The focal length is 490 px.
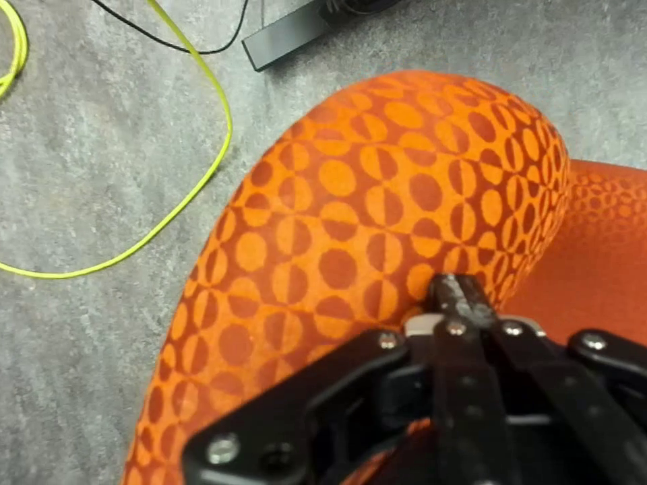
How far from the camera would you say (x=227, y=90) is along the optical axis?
43.87 inches

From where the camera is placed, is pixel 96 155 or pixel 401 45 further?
pixel 96 155

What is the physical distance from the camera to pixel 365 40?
102.1 cm

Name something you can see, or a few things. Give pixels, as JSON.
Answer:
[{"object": "looped yellow cord", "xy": [50, 275]}]

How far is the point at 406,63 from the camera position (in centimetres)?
100.5

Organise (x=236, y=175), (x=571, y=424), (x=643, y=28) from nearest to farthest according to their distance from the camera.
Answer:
(x=571, y=424) < (x=643, y=28) < (x=236, y=175)

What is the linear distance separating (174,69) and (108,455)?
0.978m

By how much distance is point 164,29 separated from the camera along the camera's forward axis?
3.726ft

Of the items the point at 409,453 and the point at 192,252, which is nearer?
the point at 409,453

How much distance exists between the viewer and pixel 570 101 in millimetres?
933

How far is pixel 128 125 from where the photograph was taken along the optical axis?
1.195 m

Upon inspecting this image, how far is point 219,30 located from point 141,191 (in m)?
0.412

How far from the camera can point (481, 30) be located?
3.147 feet

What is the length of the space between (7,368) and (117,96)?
0.774 metres

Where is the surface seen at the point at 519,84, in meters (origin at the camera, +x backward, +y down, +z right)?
(-0.952, -0.313, 0.388)

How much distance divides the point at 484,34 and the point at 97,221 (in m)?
0.981

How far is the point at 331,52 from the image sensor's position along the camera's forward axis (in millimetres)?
1043

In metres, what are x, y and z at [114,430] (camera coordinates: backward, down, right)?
(-1.302, 0.478, -0.529)
